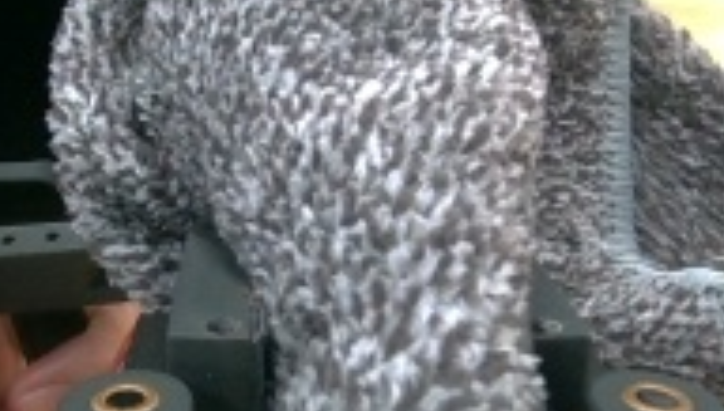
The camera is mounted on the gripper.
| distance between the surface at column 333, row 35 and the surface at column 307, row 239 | 0.8 inches |
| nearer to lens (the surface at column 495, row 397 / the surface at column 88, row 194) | the surface at column 495, row 397 |
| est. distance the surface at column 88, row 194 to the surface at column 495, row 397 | 2.1 inches |
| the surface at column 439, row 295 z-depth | 2.8 inches |
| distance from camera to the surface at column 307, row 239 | 3.0 inches |
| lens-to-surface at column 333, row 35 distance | 3.2 inches |
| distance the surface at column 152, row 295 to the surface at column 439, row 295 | 1.6 inches |
